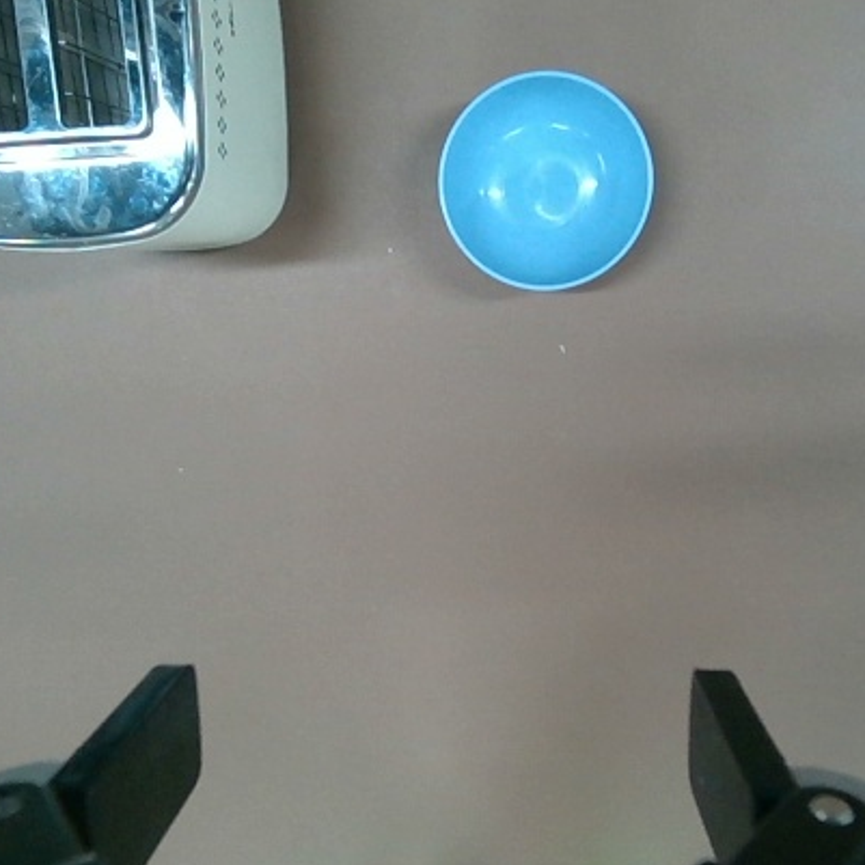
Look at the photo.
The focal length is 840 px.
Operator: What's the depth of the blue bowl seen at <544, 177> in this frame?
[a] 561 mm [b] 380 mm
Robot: a
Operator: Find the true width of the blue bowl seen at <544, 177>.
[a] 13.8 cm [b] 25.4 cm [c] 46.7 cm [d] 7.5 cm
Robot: a
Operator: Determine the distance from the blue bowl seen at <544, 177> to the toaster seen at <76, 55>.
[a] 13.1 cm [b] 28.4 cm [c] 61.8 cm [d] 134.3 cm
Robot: b
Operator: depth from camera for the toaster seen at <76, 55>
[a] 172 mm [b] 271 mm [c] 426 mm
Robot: c
